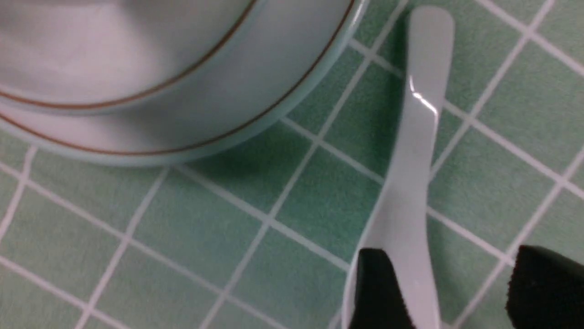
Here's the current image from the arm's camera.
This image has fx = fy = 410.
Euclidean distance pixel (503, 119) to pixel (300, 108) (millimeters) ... 84
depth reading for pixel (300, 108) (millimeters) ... 172
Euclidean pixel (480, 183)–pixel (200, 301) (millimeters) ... 134
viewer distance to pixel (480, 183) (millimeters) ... 177
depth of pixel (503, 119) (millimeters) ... 172
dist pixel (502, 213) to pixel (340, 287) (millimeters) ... 77
